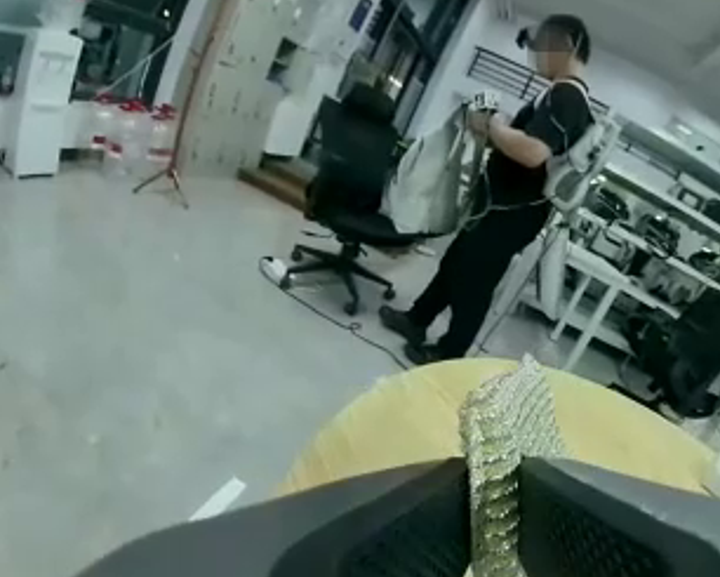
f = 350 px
<question>At what distance from the camera does point <695, 3> appear, in m?</question>
<answer>Roughly 1.37 m.</answer>
<question>At what distance from the camera does point <401, 323> appear, in m?</question>
<answer>Roughly 1.84 m.</answer>
<question>At what distance from the camera does point <170, 300> appear, in m?</question>
<answer>Roughly 1.62 m.</answer>
<question>At what distance from the camera does point <448, 413> appear, in m?</question>
<answer>Roughly 0.31 m.</answer>
<question>At what distance from the camera does point <556, 104> appear, in m?</question>
<answer>Roughly 1.00 m.</answer>
